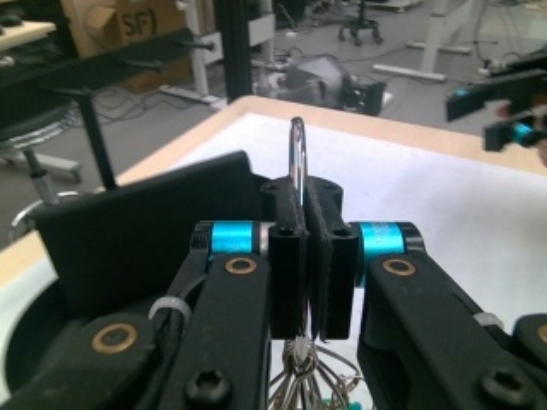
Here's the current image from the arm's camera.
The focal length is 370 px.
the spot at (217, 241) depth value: 8.9 centimetres.
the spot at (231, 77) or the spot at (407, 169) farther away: The spot at (231, 77).
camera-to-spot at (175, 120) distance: 203.8 centimetres.
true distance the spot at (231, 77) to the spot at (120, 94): 138.8 centimetres.
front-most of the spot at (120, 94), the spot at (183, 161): The spot at (183, 161).
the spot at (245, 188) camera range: 35.2 centimetres.
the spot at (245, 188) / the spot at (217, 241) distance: 26.4 centimetres.
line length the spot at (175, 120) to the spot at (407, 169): 176.5 centimetres.
